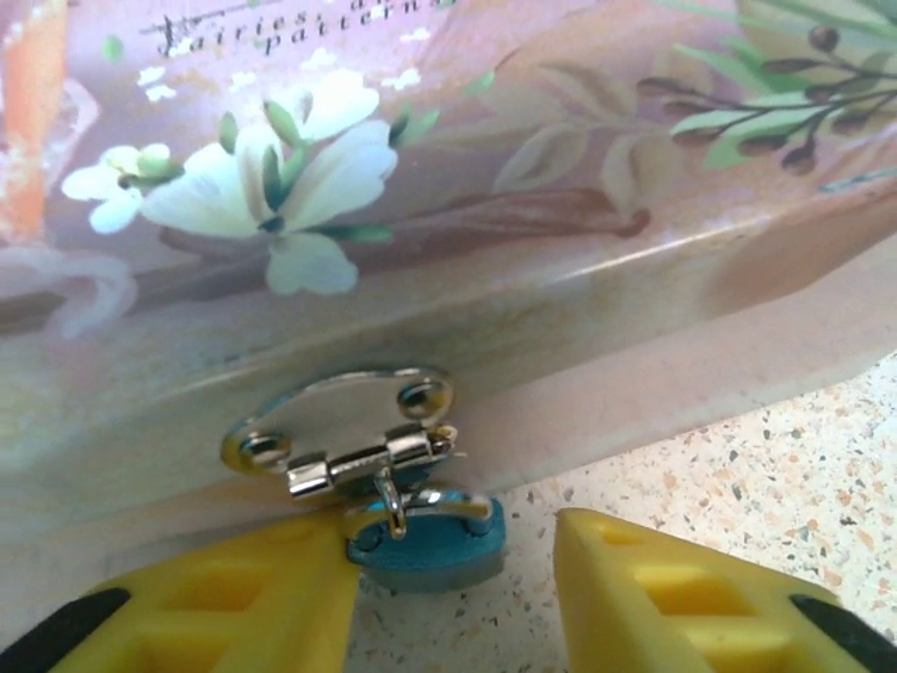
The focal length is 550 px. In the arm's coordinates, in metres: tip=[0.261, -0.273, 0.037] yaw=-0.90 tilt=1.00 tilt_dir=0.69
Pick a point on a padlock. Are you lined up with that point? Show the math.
Padlock: pixel (421, 544)
Spot straight below the gripper: (455, 536)
Gap right in the picture ≈ -0.005 m
Gap up in the picture ≈ -0.001 m
Picture right, in the arm's axes = (cos(yaw), sin(yaw)) = (cos(-0.90), sin(-0.90)) = (0.622, -0.783)
Picture up, in the arm's axes = (-sin(yaw), cos(yaw)) = (0.783, 0.622)
Move = gap right × picture right + gap up × picture up = -0.005 × (0.622, -0.783) + (-0.001) × (0.783, 0.622) = (-0.004, 0.003) m
New position = tip + move = (0.261, -0.273) + (-0.004, 0.003) = (0.257, -0.270) m
Length of the move = √((-0.004)² + 0.003²) = 0.005 m
Lined up (within 0.02 m)? 0.005 < 0.02, so yes
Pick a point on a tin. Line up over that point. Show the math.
Tin: pixel (561, 211)
Spot straight below the gripper: (455, 536)
Gap right in the picture ≈ 0.015 m
Gap up in the picture ≈ 0.027 m
Picture right, in the arm's axes = (cos(yaw), sin(yaw)) = (cos(-0.90), sin(-0.90)) = (0.622, -0.783)
Picture up, in the arm's axes = (-sin(yaw), cos(yaw)) = (0.783, 0.622)
Move = gap right × picture right + gap up × picture up = 0.015 × (0.622, -0.783) + 0.027 × (0.783, 0.622) = (0.030, 0.005) m
New position = tip + move = (0.261, -0.273) + (0.030, 0.005) = (0.291, -0.268) m
Length of the move = √(0.030² + 0.005²) = 0.030 m
Lined up already (within 0.02 m)? 0.030 ≥ 0.02, so no
